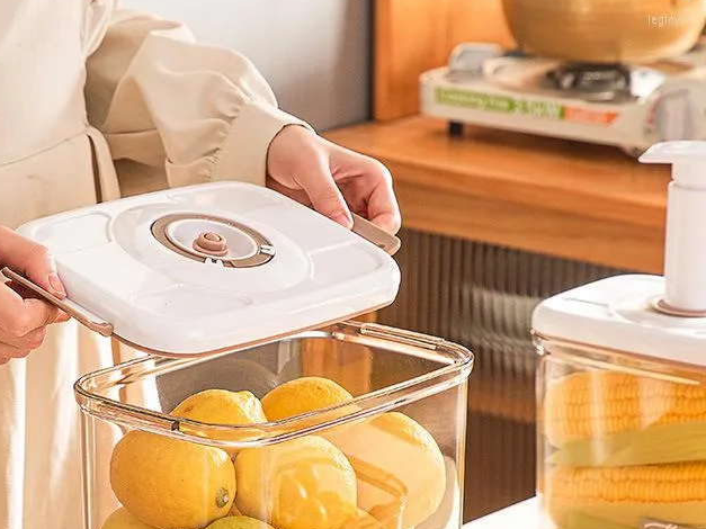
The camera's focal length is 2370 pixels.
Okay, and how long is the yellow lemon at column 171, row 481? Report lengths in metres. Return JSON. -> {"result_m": 0.07}
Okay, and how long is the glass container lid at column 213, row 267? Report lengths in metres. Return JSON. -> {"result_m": 0.22}
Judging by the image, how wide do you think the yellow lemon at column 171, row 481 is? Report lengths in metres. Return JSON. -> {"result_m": 0.05}
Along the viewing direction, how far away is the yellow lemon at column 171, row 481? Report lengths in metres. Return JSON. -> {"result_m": 1.27}
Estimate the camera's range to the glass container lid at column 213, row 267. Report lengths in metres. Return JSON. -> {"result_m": 1.33}
